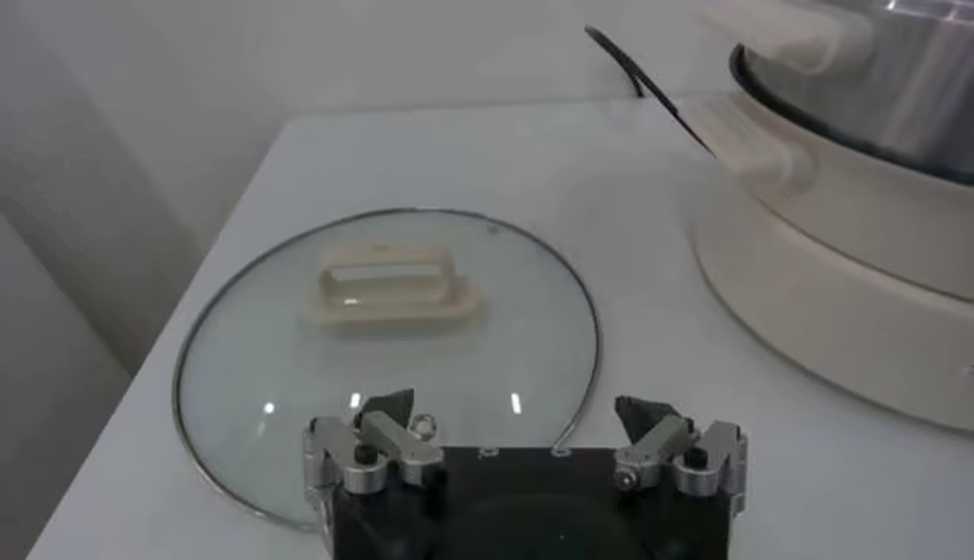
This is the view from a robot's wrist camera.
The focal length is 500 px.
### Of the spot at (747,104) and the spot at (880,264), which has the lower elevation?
the spot at (880,264)

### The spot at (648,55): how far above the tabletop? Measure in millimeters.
44 mm

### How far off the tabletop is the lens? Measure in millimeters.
252 mm

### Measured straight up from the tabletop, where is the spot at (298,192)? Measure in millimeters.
0 mm

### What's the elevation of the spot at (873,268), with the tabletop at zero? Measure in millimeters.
86 mm

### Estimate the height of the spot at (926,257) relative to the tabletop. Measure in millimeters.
102 mm

